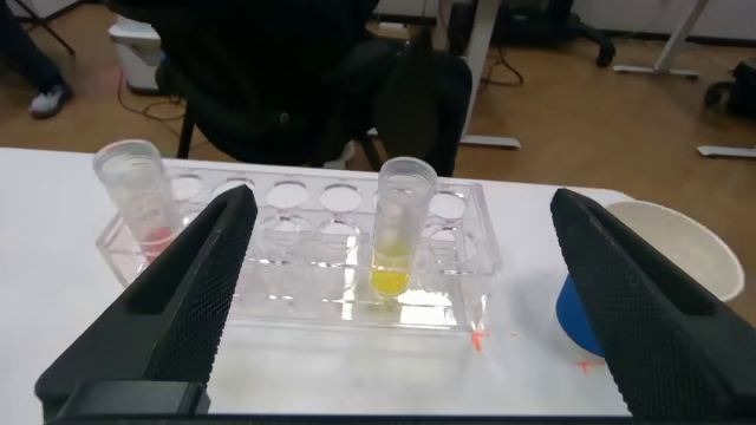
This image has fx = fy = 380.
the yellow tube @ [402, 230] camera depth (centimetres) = 21.2
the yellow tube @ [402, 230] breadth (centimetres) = 2.6
